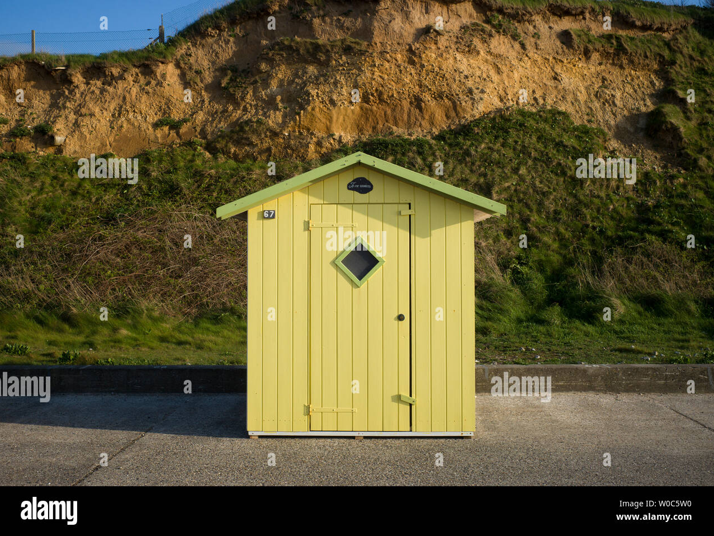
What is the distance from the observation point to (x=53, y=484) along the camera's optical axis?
192 inches

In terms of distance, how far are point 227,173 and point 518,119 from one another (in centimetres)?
1038

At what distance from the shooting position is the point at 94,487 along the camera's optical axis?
187 inches

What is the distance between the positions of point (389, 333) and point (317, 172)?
1970 millimetres

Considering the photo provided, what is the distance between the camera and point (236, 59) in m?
22.8

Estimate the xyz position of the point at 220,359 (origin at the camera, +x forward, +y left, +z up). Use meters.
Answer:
(10.01, 2.41, -1.61)

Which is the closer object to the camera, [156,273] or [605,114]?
[156,273]

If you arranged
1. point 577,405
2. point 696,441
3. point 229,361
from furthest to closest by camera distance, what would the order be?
point 229,361 → point 577,405 → point 696,441

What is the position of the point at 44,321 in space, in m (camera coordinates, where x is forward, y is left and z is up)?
(12.56, 6.90, -1.18)

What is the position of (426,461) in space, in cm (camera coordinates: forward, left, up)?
(553, -67, -188)

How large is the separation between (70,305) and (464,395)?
10.2 meters

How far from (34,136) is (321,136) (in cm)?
1057

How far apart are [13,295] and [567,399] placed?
12.3 meters

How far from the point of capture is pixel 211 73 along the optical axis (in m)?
22.5

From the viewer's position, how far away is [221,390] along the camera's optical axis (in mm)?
8638

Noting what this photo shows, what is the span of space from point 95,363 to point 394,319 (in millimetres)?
5521

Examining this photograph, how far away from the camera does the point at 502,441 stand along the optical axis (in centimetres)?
619

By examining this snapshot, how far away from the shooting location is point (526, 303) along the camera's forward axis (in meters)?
13.9

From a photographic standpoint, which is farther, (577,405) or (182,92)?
(182,92)

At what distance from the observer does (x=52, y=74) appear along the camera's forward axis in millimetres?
22733

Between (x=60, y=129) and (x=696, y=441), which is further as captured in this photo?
(x=60, y=129)

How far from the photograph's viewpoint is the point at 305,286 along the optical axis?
6409 millimetres

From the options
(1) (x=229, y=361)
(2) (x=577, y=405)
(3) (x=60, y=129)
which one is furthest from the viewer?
(3) (x=60, y=129)
